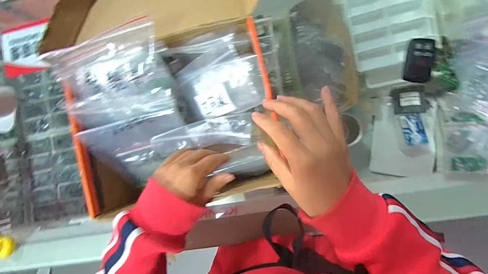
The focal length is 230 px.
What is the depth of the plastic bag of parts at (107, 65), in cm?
30.0
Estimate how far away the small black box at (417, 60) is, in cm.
34.3
